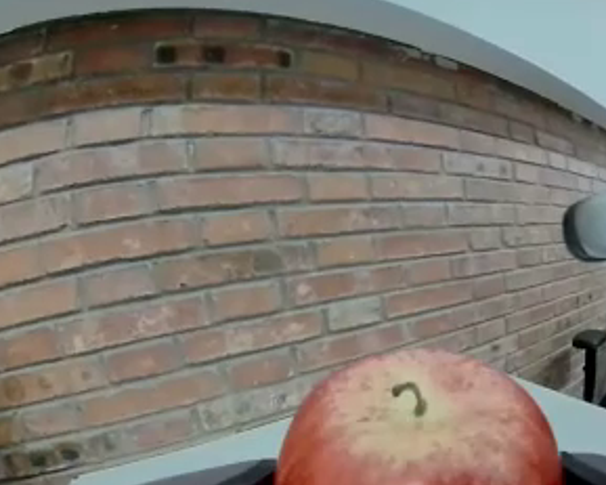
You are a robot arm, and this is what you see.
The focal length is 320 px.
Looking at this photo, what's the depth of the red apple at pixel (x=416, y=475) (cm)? Approx. 4.3cm.
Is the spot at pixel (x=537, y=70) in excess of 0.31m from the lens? Yep.
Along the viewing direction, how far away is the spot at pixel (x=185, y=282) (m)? Approx. 0.496m.
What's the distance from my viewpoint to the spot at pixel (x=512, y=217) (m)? Approx. 0.692m.
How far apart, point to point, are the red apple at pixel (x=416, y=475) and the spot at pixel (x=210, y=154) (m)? Approx. 0.533m.
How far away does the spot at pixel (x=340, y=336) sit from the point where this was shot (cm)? Approx. 55.0cm.
